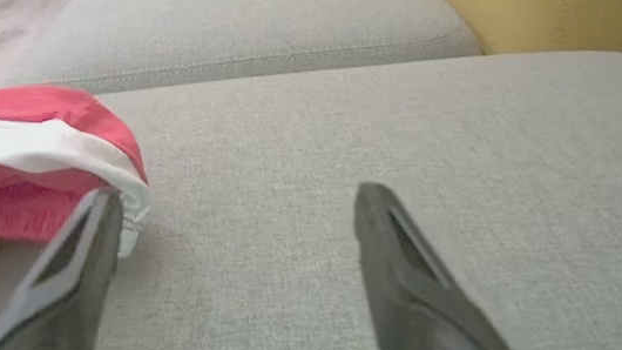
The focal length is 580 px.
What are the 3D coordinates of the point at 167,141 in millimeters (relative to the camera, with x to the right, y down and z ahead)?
(-91, -21, 357)

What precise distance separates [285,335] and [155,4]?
593 mm

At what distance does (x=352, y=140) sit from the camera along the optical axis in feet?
1.152

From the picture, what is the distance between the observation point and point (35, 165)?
0.206 m

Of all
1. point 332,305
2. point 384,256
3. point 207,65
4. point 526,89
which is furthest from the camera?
point 207,65

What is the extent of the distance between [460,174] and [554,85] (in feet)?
0.516

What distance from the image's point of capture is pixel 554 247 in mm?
269

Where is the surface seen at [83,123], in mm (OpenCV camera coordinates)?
(-96, -21, 233)

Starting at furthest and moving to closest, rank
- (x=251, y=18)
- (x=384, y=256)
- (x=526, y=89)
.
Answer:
(x=251, y=18) → (x=526, y=89) → (x=384, y=256)

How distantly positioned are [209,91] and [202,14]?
265mm

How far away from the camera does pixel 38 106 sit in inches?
9.00

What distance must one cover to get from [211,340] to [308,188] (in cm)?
10.6

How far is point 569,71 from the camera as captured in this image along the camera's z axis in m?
0.456

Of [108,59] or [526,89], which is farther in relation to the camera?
[108,59]

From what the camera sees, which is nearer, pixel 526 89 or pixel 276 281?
pixel 276 281

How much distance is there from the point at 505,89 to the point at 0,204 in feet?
1.091

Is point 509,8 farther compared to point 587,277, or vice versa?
point 509,8

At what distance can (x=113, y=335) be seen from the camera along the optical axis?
22.5cm

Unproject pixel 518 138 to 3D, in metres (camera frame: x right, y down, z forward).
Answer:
(0.118, -0.022, 0.352)

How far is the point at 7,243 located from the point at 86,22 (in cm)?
50.5

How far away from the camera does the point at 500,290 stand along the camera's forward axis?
247 mm

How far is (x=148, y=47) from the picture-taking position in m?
0.632

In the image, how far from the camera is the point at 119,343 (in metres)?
0.221
